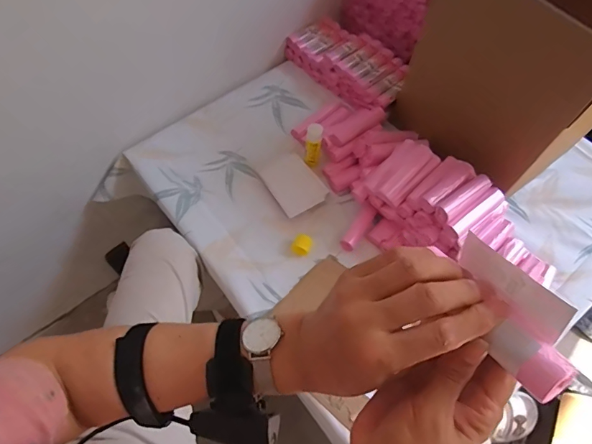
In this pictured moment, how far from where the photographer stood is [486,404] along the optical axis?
0.282 m

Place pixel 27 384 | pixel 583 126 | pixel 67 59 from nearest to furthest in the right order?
pixel 27 384 → pixel 67 59 → pixel 583 126

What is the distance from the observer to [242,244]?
2.530 ft

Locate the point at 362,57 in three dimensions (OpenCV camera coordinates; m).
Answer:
(0.140, -0.347, 0.905)

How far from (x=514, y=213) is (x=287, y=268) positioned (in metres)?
0.468

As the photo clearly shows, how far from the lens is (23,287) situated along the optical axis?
3.108 ft

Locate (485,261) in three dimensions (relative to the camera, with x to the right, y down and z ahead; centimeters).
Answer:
(12.6, 2.6, 28.7)

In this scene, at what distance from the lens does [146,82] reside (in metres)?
0.776

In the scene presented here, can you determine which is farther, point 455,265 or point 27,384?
point 27,384

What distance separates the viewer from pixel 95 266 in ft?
3.477

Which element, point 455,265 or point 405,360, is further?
point 455,265

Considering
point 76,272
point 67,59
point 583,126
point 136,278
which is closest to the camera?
point 67,59

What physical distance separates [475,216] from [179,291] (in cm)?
50.4

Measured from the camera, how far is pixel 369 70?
0.889 metres

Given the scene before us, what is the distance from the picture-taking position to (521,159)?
71.4 cm

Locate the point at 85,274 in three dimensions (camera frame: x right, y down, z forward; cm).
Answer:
(-51.8, 13.0, 105.5)

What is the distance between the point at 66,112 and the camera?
2.213 feet

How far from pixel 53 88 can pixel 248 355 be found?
0.516 metres

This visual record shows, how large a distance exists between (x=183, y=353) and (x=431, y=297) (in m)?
0.202

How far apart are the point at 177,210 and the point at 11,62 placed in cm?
34.5

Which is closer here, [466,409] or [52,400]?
[466,409]

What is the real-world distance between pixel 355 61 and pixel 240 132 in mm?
282

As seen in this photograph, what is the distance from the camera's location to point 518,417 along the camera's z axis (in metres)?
1.049
